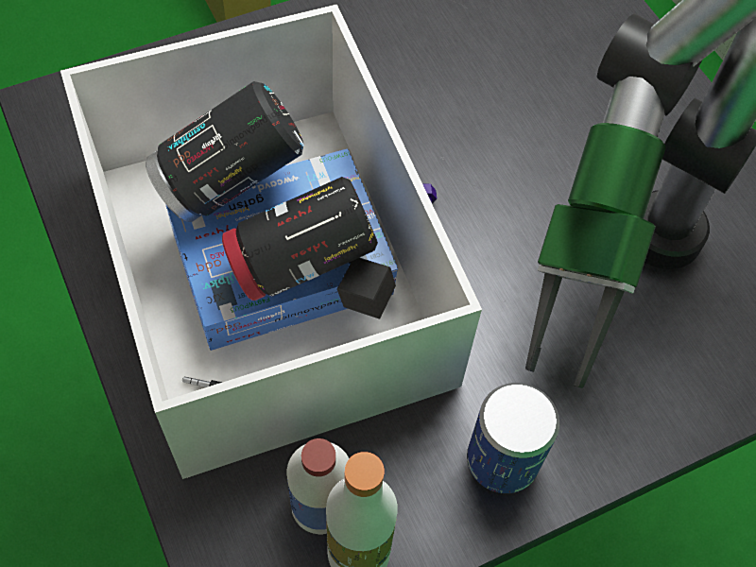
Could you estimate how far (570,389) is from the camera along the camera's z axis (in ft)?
3.413

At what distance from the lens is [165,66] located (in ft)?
3.446

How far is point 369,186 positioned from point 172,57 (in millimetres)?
263

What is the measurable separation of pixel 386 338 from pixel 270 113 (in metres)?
0.254

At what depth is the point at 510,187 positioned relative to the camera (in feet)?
3.835

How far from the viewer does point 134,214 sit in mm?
1128

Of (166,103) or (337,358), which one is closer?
(337,358)

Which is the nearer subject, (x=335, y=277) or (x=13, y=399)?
(x=335, y=277)

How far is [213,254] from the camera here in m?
1.027

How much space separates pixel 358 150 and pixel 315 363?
36.0 centimetres

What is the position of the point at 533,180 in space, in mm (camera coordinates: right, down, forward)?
(185, -122, 1175)

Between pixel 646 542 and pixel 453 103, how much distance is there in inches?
42.82

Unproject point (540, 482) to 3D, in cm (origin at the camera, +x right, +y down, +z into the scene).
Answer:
(16.2, 19.9, 98.8)

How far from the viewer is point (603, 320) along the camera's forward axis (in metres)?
0.897

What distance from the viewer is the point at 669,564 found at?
74.65 inches

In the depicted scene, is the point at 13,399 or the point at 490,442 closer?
the point at 490,442

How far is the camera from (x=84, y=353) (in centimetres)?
207.6
